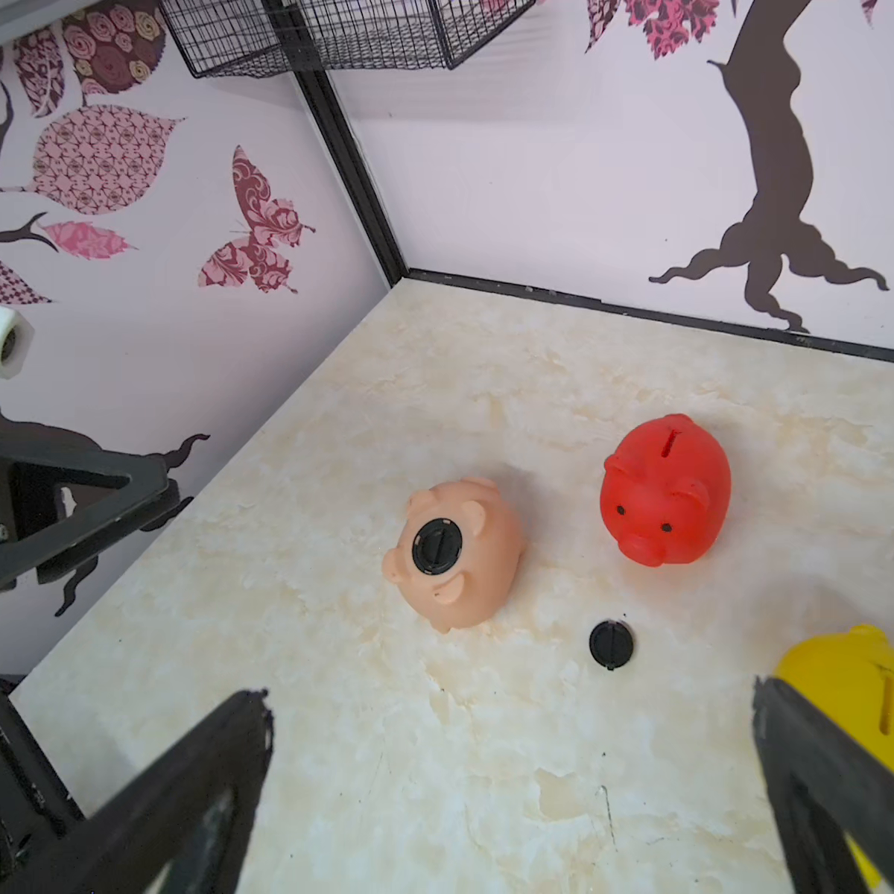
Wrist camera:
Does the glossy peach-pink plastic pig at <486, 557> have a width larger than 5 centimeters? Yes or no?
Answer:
Yes.
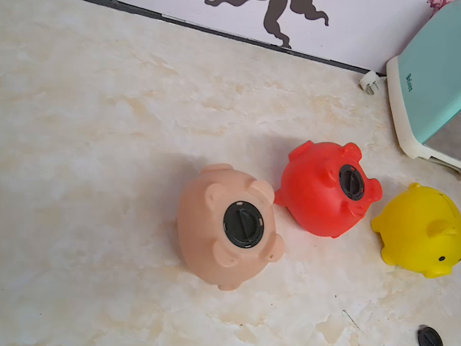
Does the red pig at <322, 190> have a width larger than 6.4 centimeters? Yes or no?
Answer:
Yes.
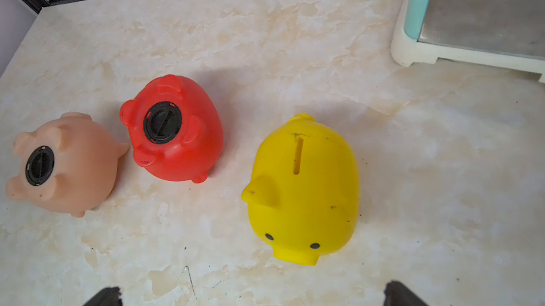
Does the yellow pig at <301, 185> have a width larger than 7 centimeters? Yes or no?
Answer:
Yes.
